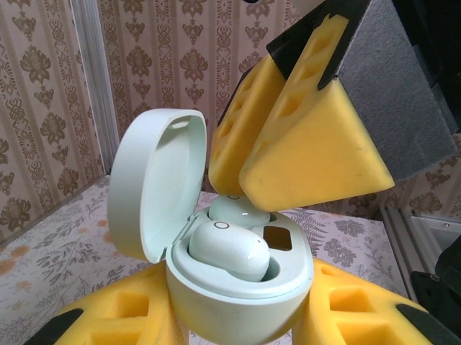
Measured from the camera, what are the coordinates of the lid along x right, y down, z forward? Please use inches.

(-1.0, -0.2, 3.9)

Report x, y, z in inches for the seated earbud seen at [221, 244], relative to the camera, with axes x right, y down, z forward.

(-0.1, 0.8, 3.0)

